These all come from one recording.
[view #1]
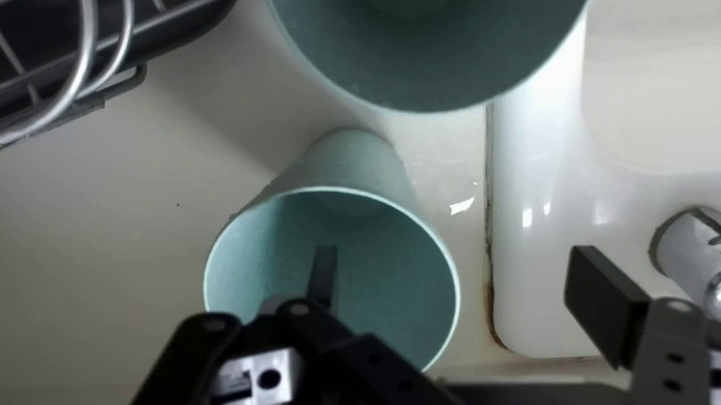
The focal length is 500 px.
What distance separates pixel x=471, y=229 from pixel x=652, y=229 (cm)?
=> 10.0 cm
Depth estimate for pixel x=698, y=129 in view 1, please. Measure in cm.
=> 43.7 cm
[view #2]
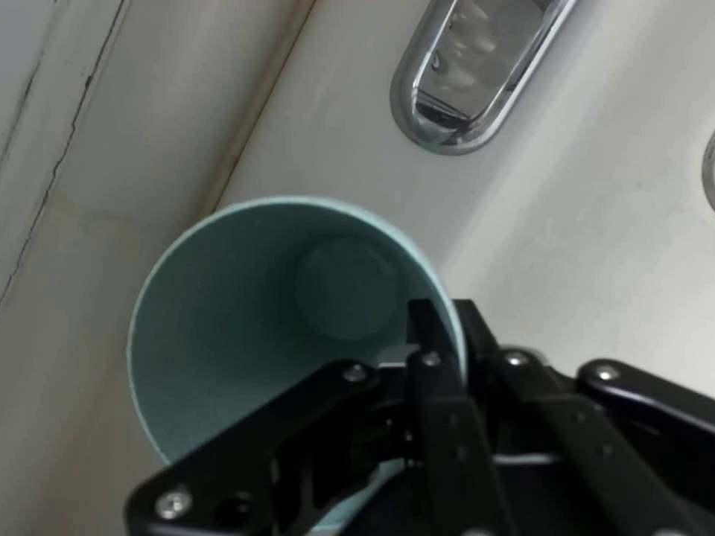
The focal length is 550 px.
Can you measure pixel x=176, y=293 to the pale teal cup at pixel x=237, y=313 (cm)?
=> 4.7 cm
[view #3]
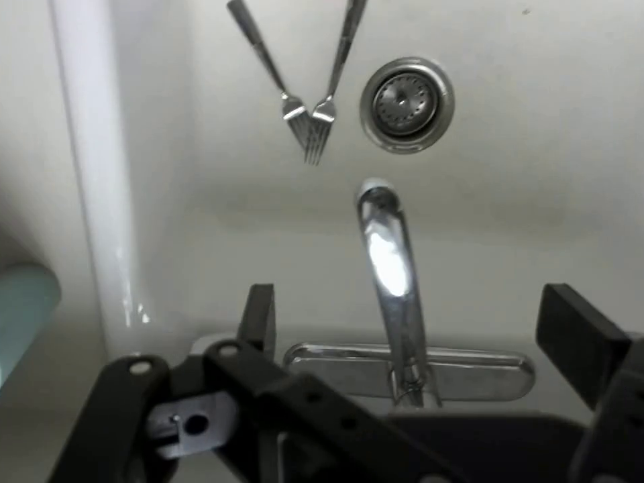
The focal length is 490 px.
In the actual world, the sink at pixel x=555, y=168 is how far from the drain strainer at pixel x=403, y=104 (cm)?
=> 20.7 cm
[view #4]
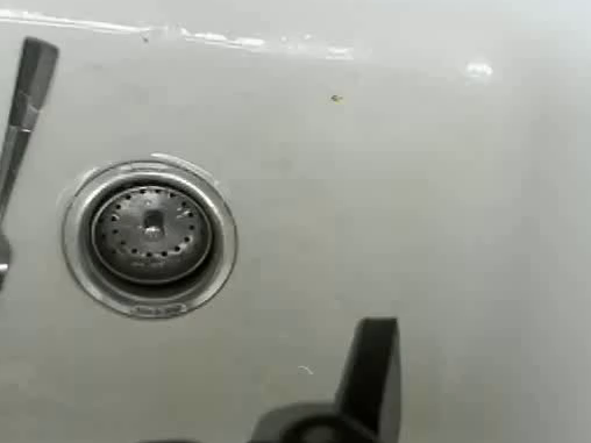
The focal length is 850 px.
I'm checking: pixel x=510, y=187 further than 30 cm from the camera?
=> yes
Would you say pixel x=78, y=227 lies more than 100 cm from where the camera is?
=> no
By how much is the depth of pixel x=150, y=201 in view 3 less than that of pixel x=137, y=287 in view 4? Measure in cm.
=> 14.9 cm
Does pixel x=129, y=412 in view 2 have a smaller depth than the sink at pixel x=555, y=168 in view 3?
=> yes
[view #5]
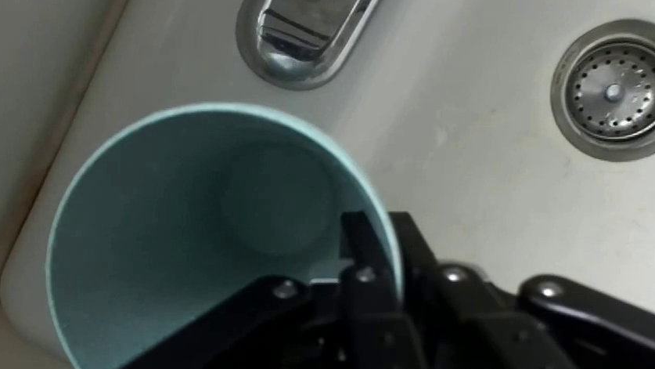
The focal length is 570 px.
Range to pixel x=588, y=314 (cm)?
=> 11.6 cm
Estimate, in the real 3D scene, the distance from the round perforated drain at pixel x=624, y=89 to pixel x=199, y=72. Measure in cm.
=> 37.5 cm
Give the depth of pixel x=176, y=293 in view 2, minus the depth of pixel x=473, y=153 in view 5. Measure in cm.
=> -33.0 cm
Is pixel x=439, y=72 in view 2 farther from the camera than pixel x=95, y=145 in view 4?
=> no
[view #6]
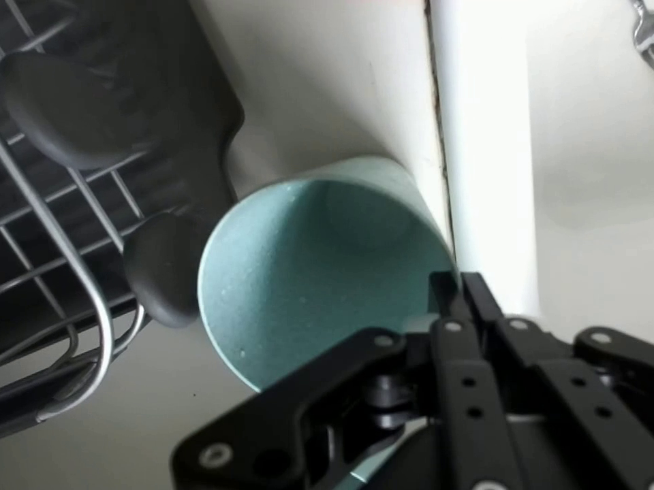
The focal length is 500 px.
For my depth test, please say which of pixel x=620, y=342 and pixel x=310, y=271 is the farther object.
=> pixel x=310, y=271
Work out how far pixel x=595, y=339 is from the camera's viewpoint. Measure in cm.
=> 11.5 cm
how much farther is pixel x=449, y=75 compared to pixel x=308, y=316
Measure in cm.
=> 3.3 cm
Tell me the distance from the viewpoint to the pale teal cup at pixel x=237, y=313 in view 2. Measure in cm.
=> 21.0 cm
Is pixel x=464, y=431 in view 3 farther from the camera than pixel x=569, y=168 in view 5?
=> no
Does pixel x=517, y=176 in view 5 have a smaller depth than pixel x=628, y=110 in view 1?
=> no
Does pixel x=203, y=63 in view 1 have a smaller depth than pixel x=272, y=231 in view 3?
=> yes
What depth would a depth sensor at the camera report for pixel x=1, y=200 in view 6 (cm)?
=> 27.6 cm
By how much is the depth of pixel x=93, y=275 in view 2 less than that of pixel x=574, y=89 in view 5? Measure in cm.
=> 24.7 cm
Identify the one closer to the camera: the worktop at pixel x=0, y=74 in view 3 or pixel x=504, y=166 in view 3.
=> the worktop at pixel x=0, y=74 in view 3
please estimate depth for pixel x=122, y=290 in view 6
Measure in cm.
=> 27.5 cm
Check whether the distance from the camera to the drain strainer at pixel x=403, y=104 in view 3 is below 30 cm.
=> no
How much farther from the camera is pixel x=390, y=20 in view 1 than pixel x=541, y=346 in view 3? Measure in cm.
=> 7.6 cm
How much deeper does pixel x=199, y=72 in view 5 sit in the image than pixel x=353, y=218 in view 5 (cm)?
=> 12.1 cm
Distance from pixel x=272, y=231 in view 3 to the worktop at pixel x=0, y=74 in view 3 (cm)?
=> 33.9 cm
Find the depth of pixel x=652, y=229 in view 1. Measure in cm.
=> 28.1 cm
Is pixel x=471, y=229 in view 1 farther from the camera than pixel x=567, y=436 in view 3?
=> yes
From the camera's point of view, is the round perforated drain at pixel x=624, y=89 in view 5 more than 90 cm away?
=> no
